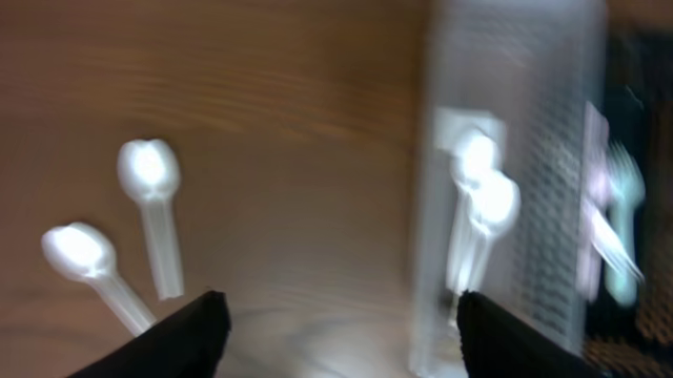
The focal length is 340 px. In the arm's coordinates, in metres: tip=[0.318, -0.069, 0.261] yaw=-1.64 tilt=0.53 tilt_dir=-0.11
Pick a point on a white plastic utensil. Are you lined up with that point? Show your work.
White plastic utensil: pixel (78, 248)
Going straight down, the gripper lands at: (332, 240)
Gap right in the image ≈ -0.269 m
Gap up in the image ≈ -0.012 m
Image right, in the arm's axes = (cos(yaw), sin(yaw)) = (cos(-1.64), sin(-1.64)) = (-0.069, -0.998)
Image up, in the arm's axes = (-sin(yaw), cos(yaw)) = (0.998, -0.069)
Move = gap right × image right + gap up × image up = -0.269 × (-0.069, -0.998) + (-0.012) × (0.998, -0.069) = (0.007, 0.269) m
Goal = tip + move = (0.318, -0.069) + (0.007, 0.269) = (0.325, 0.200) m
Distance to move = √(0.007² + 0.269²) = 0.269 m
Lined up (within 0.02 m)? 0.269 ≥ 0.02, so no
